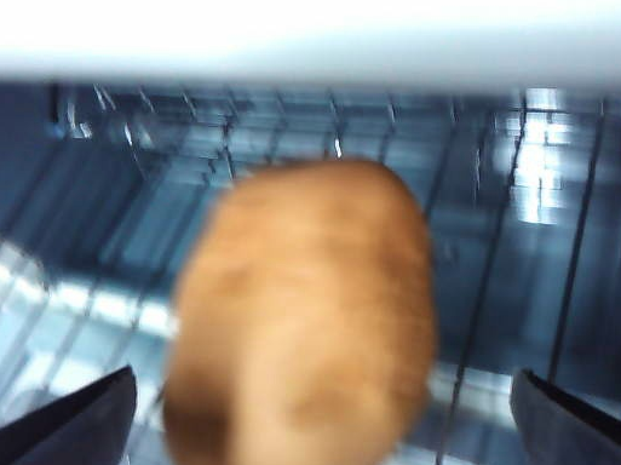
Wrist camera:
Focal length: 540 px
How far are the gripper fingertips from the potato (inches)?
1.5
